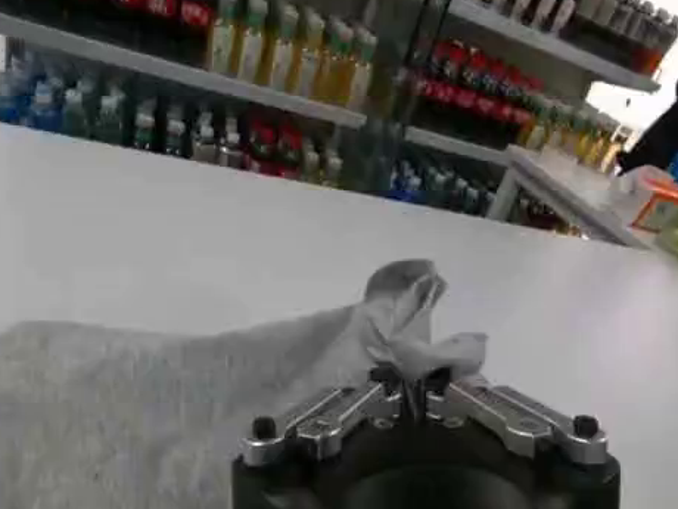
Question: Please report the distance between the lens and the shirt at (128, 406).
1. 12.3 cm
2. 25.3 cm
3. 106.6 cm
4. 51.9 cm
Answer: 2. 25.3 cm

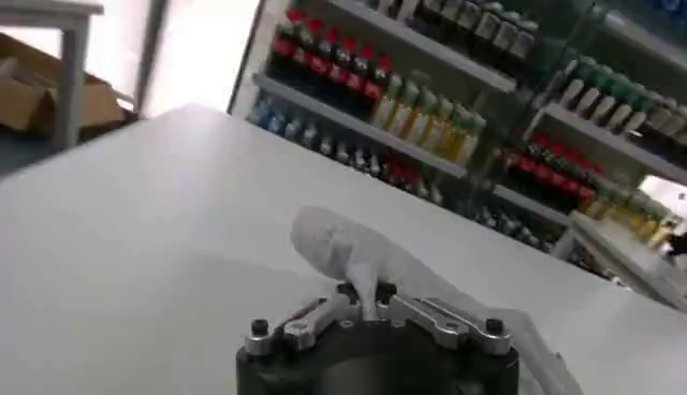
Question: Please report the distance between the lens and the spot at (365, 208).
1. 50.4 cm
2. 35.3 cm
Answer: 1. 50.4 cm

